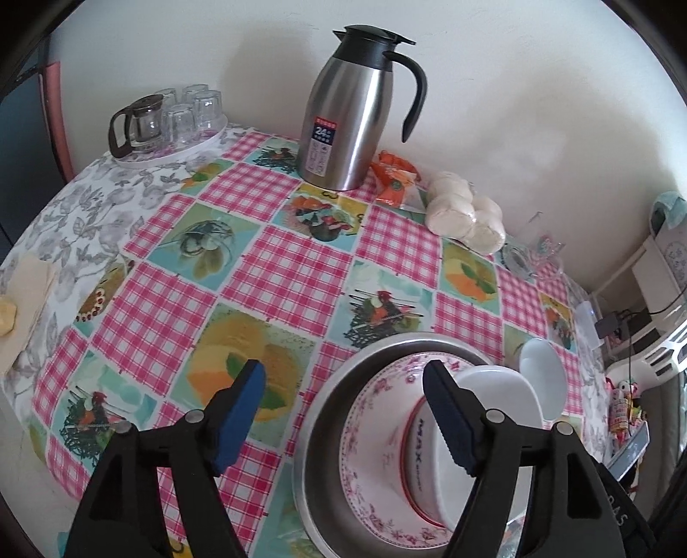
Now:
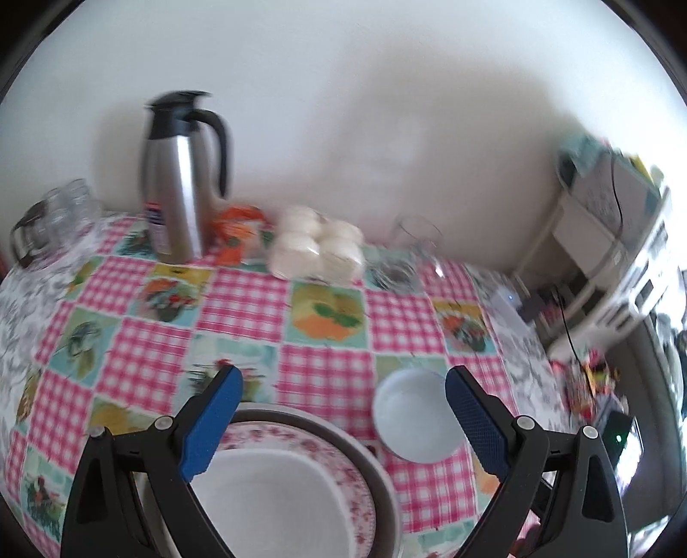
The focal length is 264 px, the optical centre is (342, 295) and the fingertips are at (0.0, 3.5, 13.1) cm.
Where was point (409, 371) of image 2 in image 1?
[539, 342]
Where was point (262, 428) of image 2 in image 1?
[447, 361]
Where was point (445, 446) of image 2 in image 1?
[551, 411]
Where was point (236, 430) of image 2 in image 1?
[426, 360]
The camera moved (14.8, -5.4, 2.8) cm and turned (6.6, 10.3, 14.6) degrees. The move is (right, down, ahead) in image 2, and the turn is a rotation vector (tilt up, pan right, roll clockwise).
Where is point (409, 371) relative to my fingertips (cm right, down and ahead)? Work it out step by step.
Match in image 1: (539, 342)
Lens distortion: too large to triangulate
Depth by eye ~ 29.3 cm
Right of the camera ~ 7.9 cm
Down from the camera ~ 8.9 cm
From the fingertips = (right, down, depth) - fingertips = (7.9, 8.9, 29.3) - (0.0, 3.5, 13.1) = (7.9, 5.4, 16.2) cm
Would the fingertips close on that exact spot? no
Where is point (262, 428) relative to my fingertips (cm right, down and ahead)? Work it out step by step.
Match in image 1: (447, 361)
Lens distortion: too large to triangulate
Depth by eye ~ 21.2 cm
Right of the camera ~ -7.4 cm
Down from the camera ~ 12.2 cm
From the fingertips = (right, down, depth) - fingertips = (-7.4, 12.2, 21.2) - (0.0, 3.5, 13.1) = (-7.4, 8.7, 8.1) cm
Would the fingertips close on that exact spot? no
